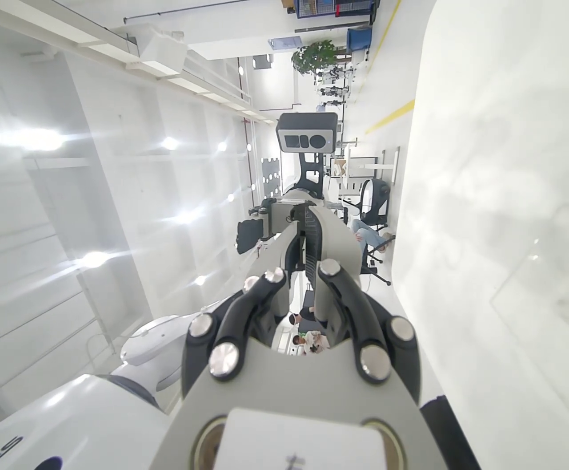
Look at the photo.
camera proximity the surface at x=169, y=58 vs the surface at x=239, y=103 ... The surface at x=169, y=58.
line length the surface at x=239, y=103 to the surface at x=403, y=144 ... 5.2 meters.
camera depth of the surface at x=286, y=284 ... 0.1 meters.
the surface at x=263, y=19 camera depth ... 3.9 meters.
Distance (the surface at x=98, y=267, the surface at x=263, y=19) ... 5.6 meters.
